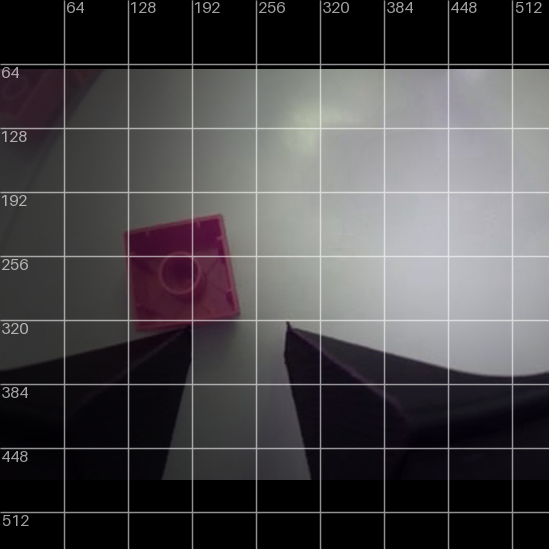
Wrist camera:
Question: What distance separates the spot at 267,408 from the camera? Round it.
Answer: Depth: 5 inches.

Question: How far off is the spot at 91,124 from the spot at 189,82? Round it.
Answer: Straight line: 2 inches.

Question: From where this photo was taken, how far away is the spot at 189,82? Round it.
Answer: Its depth is about 6 inches.

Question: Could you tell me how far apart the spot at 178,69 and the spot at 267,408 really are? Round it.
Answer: Roughly 6 inches in a straight line.

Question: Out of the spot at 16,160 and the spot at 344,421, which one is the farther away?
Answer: The spot at 16,160 is further.

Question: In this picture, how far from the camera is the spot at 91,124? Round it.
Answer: About 5 inches from the camera.

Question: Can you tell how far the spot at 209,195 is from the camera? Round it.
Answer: Around 5 inches.

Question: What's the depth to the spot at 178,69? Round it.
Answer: Estimated at 6 inches.

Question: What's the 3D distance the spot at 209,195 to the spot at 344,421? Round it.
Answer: It's about 4 inches.

